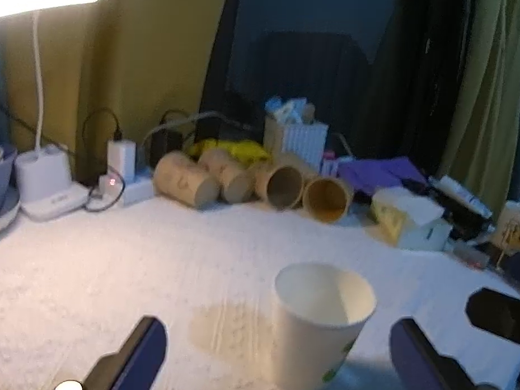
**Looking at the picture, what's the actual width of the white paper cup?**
5.3 cm.

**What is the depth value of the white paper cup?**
19.6 cm.

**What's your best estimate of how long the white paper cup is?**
9.0 cm.

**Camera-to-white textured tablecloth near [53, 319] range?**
24.6 cm.

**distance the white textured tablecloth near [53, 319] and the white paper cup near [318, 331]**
22.4 cm.

